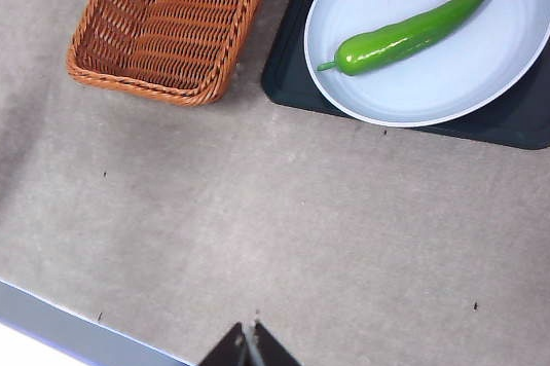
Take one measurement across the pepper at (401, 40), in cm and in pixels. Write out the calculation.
Real size: about 3.0 cm
Edge pixels: (395, 23), (408, 57)
Size in pixels = sqrt((408 - 395)^2 + (57 - 23)^2) = 36 px
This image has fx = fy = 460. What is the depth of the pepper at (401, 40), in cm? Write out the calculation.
Depth = focal length * real size / size in pixels = 460 * 3.0 / 36 = 38.3 cm
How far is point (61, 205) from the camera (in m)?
0.53
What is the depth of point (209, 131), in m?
0.48
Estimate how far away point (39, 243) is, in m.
0.53
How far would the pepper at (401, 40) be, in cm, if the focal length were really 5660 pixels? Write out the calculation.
Depth = focal length * real size / size in pixels = 5660 * 3.0 / 36 = 471.7 cm
